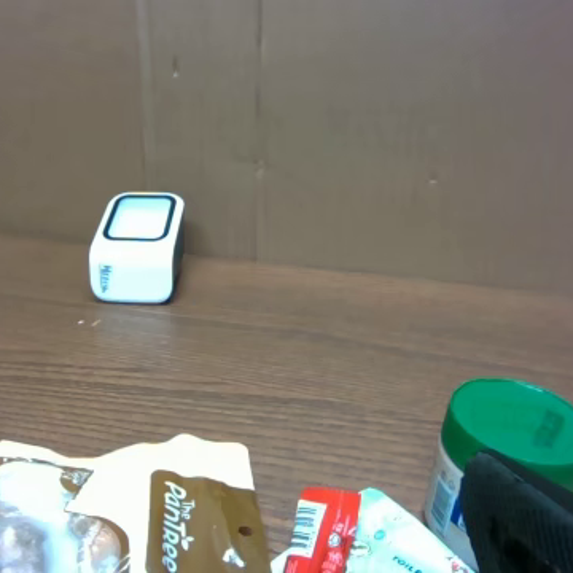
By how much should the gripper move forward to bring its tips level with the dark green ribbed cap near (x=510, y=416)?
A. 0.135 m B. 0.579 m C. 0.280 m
A
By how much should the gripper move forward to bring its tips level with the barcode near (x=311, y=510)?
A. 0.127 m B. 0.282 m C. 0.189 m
A
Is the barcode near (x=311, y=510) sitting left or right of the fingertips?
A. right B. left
A
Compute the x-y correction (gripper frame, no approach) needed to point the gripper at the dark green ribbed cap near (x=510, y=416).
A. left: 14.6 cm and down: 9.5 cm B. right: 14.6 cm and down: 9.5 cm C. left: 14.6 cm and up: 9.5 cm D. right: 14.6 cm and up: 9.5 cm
B
